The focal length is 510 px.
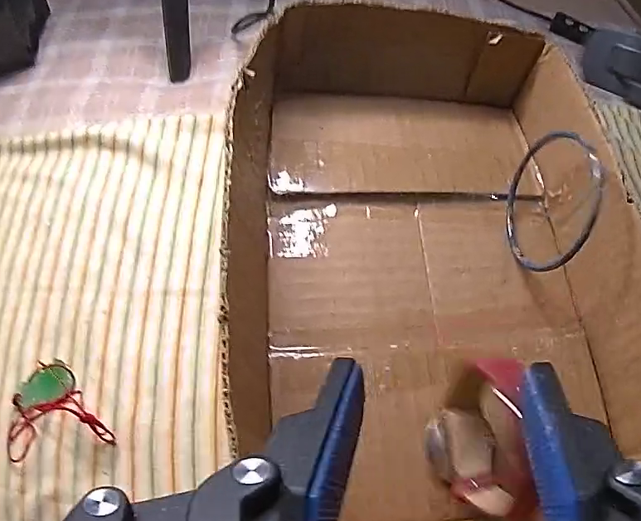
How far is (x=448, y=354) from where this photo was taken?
0.737 ft

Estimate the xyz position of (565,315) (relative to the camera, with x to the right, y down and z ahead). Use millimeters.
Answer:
(124, 29, 239)

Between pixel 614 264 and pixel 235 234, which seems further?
pixel 614 264

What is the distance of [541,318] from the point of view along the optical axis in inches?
9.33

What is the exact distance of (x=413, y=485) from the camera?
0.19 metres

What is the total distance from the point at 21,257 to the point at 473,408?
235 millimetres

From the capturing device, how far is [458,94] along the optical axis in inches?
11.97

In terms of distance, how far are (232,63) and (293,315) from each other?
0.19m

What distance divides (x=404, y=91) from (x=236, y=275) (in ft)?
0.58

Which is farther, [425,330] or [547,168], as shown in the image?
[547,168]

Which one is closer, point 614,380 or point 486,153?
point 614,380

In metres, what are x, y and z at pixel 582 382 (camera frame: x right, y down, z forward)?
(0.122, 0.060, 0.216)

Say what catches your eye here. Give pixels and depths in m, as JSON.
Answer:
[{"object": "cardboard box", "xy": [421, 294], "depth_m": 0.240}, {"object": "red-strapped watch", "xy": [488, 452], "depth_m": 0.180}]

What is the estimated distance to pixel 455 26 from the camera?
26.6 cm

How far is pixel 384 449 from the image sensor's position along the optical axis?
202 mm

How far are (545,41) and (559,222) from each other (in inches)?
4.38

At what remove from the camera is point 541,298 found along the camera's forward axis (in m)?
0.24

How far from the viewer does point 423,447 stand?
202 mm
